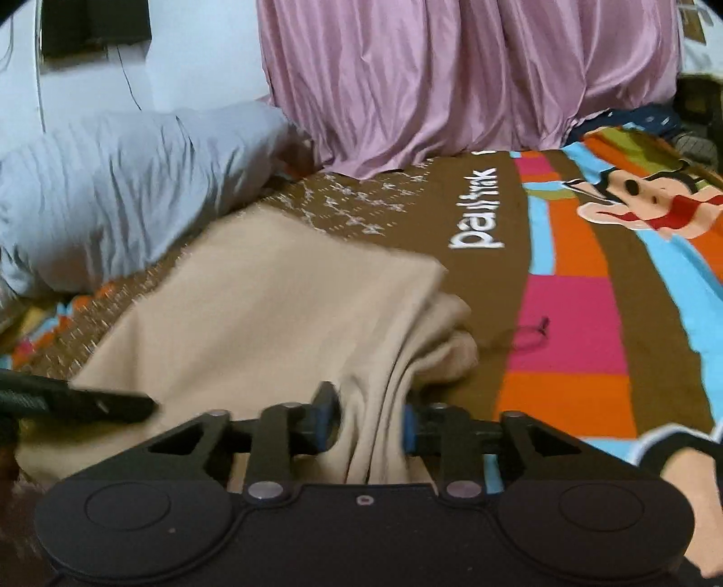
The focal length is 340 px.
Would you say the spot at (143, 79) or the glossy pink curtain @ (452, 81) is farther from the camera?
the spot at (143, 79)
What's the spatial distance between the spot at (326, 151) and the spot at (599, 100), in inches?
42.0 inches
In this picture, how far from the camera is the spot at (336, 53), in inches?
36.1 inches
